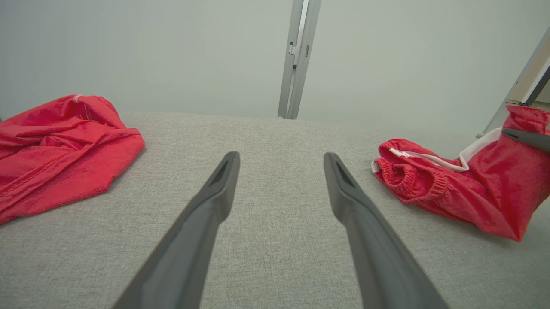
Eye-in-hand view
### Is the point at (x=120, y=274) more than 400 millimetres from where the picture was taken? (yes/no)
No.

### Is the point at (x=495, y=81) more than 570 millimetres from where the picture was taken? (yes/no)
Yes.

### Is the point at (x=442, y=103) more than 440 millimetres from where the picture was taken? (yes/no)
Yes.

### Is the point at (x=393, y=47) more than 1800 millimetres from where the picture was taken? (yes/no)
No.

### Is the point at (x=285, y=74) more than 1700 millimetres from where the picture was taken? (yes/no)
No.

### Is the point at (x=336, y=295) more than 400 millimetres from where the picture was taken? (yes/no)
No.

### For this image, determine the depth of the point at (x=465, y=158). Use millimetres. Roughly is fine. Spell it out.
Two hundred ninety-seven millimetres.

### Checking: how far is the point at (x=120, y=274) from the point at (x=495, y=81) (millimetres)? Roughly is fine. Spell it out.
One thousand two hundred ninety-three millimetres.

